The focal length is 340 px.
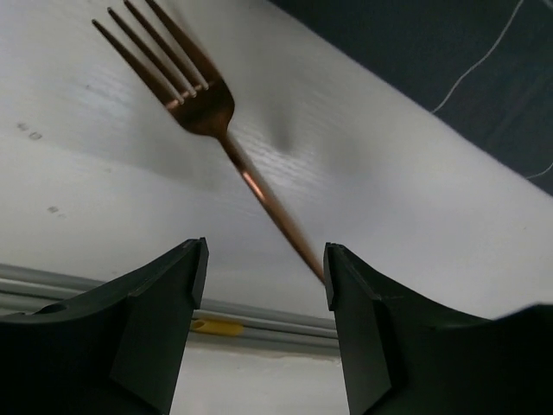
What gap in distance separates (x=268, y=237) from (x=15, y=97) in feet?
0.436

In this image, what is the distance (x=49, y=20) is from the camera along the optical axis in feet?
0.374

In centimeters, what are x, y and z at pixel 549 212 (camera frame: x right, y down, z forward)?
(19.6, 0.1, 24.1)

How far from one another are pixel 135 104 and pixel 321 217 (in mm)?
114

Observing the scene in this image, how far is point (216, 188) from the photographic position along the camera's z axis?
0.564 ft

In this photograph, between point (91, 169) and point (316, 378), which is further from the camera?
point (316, 378)

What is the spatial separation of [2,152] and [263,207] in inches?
4.66

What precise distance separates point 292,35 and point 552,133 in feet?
0.525

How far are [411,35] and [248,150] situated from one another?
84mm

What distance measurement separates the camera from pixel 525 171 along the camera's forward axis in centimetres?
20.3

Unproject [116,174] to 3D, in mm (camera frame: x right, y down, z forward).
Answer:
(-74, -17, 156)

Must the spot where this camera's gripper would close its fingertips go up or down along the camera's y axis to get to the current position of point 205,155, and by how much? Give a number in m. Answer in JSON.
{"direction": "up", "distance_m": 0.042}

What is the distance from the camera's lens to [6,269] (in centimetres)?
17.8

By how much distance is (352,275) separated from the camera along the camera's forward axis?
0.104 meters

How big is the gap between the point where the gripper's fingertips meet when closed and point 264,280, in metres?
0.083

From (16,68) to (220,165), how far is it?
8.4 centimetres

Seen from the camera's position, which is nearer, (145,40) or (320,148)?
(145,40)

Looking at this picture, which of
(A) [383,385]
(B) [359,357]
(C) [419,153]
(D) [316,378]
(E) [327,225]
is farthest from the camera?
(D) [316,378]

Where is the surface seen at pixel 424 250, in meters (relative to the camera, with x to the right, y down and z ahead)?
(0.105, 0.028, 0.240)

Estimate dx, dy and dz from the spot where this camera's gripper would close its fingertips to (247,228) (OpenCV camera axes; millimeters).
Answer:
(-10, -6, 44)

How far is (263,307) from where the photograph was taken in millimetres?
246

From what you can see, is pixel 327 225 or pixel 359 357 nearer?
pixel 359 357

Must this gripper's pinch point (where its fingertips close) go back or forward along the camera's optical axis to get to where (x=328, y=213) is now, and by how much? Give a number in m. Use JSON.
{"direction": "forward", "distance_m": 0.049}

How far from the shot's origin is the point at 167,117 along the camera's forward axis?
0.143 metres

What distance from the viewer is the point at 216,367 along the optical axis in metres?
0.271

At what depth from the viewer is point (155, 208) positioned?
172 mm

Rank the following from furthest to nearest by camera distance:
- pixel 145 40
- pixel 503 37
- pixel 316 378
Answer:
pixel 316 378 > pixel 503 37 > pixel 145 40
